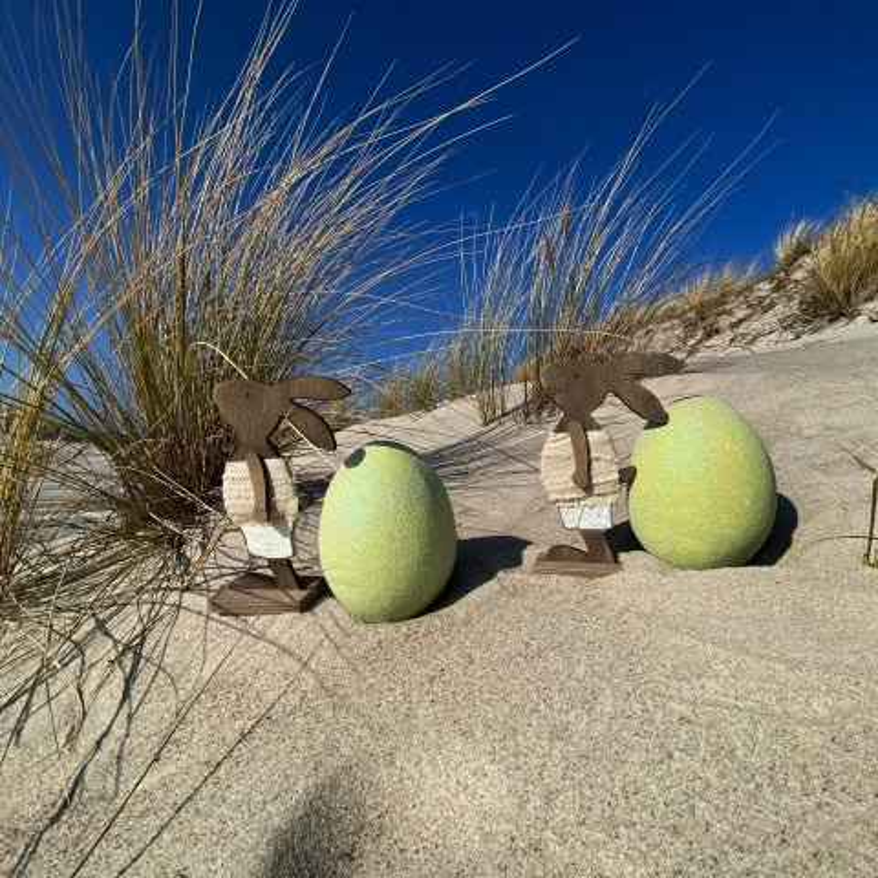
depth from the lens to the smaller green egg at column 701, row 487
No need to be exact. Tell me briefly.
It's roughly 732 millimetres from the lens.
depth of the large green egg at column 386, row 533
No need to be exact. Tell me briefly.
It's roughly 717 millimetres from the lens.
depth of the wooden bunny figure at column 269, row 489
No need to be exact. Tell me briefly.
It's roughly 775 millimetres from the lens.
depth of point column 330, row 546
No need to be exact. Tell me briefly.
It's roughly 734 millimetres from the lens.
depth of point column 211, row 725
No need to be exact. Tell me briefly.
It's roughly 653 millimetres from the lens.
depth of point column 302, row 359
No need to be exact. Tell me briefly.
It's roughly 1072 millimetres from the lens.
